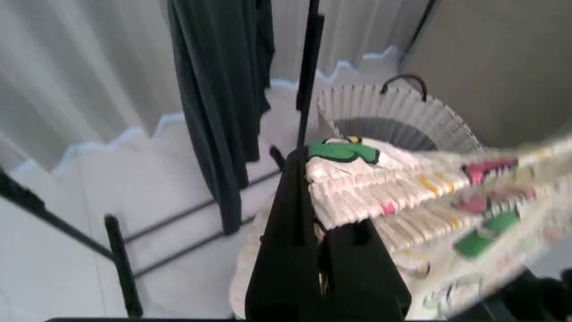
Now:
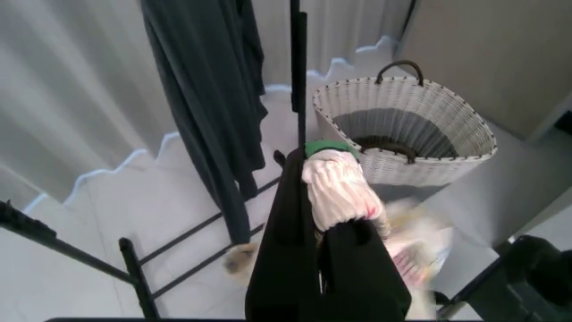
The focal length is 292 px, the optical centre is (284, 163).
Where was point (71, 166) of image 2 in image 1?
[62, 135]
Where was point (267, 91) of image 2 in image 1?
[272, 86]
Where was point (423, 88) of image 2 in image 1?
[425, 103]
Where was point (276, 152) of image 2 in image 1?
[273, 148]
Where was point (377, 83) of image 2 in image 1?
[382, 93]
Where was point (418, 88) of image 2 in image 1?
[421, 103]
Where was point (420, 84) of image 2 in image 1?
[423, 99]
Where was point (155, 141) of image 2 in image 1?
[152, 121]
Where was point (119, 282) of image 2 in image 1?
[100, 259]
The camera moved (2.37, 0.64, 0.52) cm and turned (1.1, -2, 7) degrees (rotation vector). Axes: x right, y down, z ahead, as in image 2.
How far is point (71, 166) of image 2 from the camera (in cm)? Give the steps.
In image 1: (62, 135)
Lens distortion: small
With the camera's turn undone = (62, 135) rotated by (-1.1, 2, -7) degrees = (76, 167)
Disparity in x = 76 - 71 = 5 px, too small to triangulate
Depth by eye ≈ 124.0 cm
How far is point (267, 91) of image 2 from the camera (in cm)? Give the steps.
In image 1: (272, 86)
Lens distortion: small
With the camera's turn undone = (272, 86) rotated by (-1.1, 2, -7) degrees = (273, 93)
Disparity in x = 273 - 267 = 6 px, too small to triangulate
Depth by eye ≈ 156.8 cm
